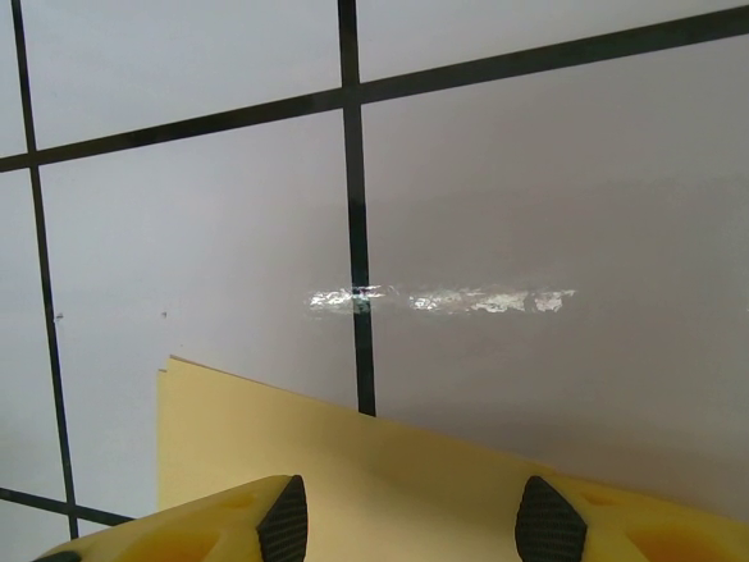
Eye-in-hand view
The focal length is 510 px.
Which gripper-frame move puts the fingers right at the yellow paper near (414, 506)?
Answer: You'd move 0.1 cm to the left, 0.8 cm down and 0.5 cm forward.
